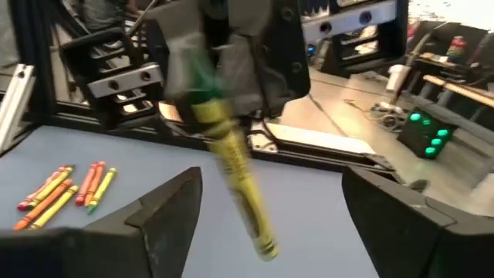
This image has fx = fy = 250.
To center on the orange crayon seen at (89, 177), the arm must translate left.
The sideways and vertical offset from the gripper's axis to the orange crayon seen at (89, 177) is 23.7 centimeters left and 12.6 centimeters down.
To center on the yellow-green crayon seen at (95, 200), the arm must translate left.
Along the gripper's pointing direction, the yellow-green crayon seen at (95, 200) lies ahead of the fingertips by 18.1 centimeters.
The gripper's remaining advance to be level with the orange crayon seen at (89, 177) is 22.1 centimeters.
